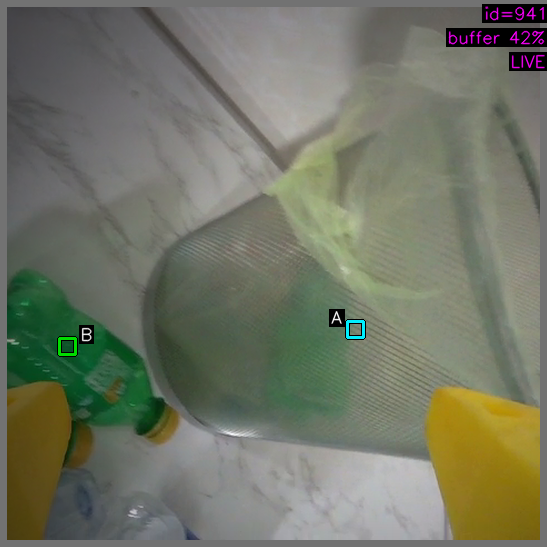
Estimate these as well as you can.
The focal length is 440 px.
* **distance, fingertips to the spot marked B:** 8.2 inches
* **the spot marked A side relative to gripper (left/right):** right
